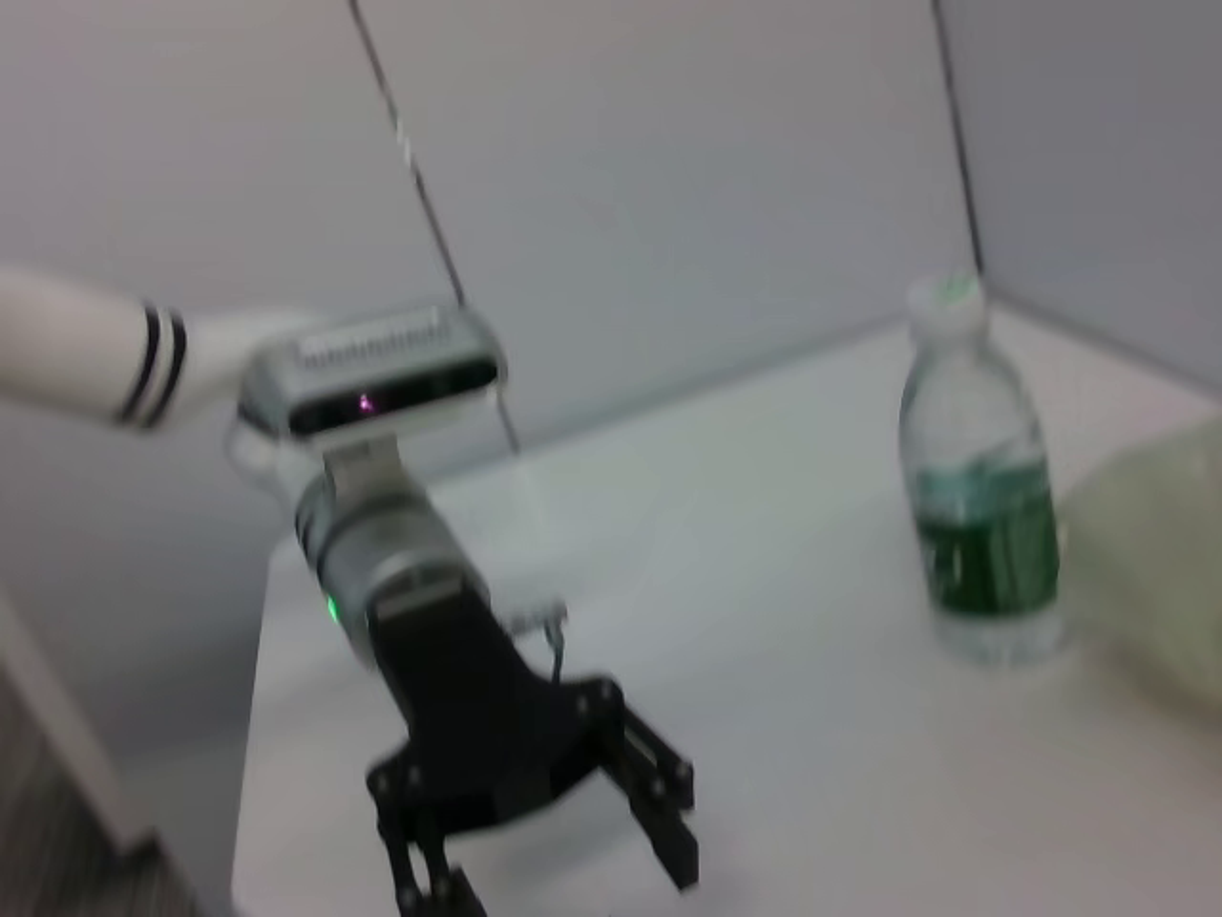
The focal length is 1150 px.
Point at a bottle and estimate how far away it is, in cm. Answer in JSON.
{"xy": [974, 459], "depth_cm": 47.8}
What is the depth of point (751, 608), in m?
0.614
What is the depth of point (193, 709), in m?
0.916
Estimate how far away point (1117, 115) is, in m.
0.688
